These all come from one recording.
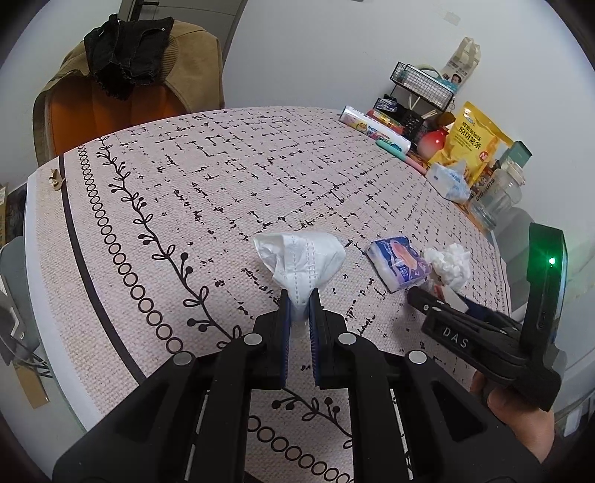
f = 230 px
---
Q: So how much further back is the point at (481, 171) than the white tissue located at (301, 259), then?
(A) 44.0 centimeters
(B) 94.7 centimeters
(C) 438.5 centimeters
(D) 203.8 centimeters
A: (A)
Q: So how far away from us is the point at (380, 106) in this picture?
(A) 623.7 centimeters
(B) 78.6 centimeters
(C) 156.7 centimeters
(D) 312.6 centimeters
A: (B)
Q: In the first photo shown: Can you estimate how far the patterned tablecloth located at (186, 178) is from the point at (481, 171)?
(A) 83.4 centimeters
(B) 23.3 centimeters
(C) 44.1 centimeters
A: (A)
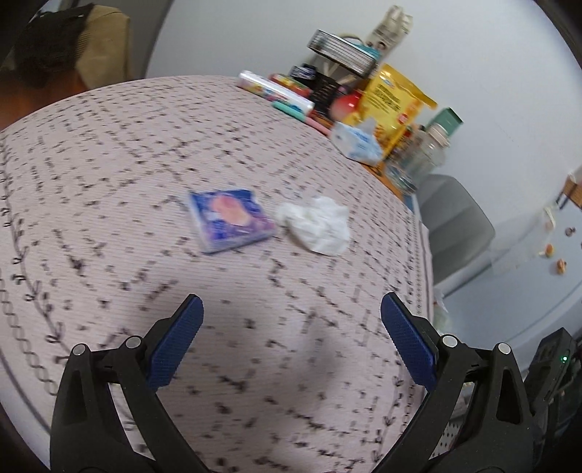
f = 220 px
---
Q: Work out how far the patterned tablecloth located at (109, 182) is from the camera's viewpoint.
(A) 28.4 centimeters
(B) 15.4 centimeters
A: (B)
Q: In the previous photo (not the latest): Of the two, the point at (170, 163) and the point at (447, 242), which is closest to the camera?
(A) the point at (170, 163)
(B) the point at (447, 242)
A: (A)
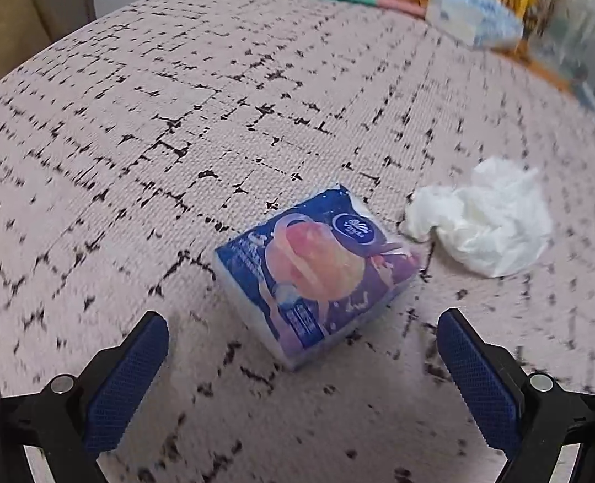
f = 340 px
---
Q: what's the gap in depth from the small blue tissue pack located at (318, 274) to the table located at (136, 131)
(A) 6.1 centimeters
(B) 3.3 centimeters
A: (A)
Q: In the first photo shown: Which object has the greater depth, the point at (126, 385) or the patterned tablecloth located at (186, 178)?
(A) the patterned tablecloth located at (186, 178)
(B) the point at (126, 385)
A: (A)
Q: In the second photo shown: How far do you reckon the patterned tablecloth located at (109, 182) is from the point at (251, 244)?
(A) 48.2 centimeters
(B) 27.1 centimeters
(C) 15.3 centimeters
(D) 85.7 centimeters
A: (C)
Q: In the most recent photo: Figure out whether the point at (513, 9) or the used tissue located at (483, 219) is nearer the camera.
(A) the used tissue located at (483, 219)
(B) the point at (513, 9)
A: (A)
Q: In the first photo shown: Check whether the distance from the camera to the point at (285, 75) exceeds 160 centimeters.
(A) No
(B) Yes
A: (A)
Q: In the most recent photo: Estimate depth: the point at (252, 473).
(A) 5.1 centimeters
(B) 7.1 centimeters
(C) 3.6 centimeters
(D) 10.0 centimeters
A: (D)
